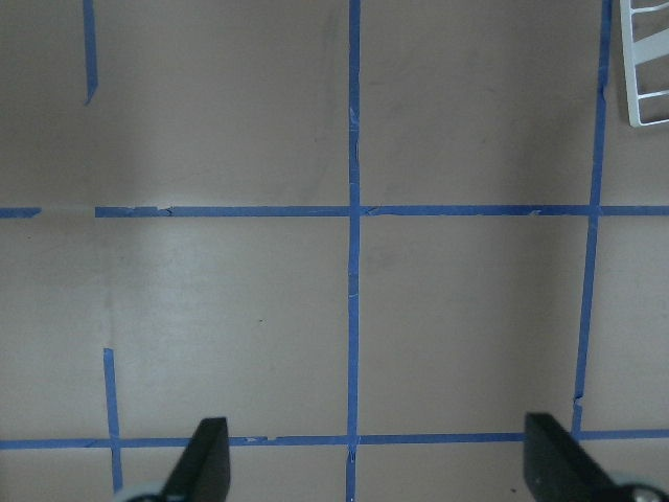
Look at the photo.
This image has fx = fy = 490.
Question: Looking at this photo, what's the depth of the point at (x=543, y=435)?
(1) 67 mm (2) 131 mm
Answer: (2)

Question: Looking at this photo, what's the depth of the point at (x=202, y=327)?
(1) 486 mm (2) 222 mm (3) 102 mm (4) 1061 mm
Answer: (1)

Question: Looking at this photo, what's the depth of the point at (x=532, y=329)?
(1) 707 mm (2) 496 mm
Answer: (2)

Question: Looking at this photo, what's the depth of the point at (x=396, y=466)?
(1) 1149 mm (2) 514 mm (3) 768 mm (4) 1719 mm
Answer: (2)

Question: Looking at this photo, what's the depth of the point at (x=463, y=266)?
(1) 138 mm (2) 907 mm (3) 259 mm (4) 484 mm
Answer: (4)

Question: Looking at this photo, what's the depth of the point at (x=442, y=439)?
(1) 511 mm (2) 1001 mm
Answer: (1)

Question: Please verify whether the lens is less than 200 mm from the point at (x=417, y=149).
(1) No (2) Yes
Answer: (1)

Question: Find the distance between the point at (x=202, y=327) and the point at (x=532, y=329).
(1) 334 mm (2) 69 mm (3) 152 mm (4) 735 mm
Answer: (1)

